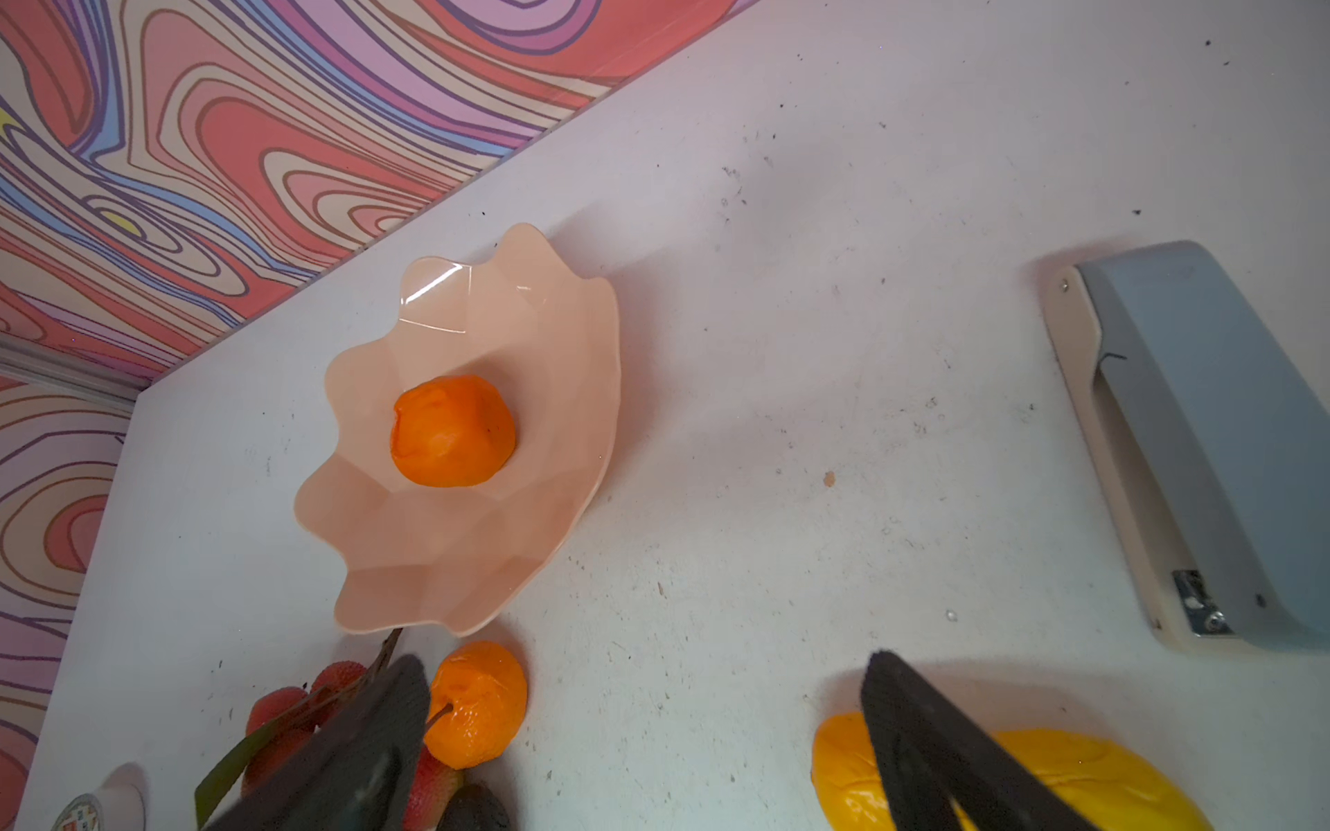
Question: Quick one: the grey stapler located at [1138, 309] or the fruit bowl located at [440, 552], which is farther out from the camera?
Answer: Looks like the fruit bowl.

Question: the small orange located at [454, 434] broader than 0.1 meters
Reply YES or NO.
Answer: NO

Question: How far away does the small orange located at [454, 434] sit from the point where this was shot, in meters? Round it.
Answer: Estimated at 0.29 meters.

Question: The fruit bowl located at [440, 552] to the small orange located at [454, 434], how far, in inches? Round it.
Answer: Around 3 inches.

